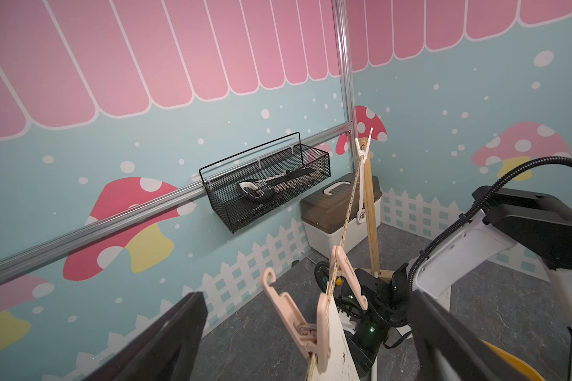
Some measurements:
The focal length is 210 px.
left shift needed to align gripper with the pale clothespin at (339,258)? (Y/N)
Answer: N.
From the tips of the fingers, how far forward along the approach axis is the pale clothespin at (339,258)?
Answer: It's 9.1 centimetres.
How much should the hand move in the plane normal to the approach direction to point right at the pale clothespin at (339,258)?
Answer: Move 3.3 centimetres to the right and 6.4 centimetres down.
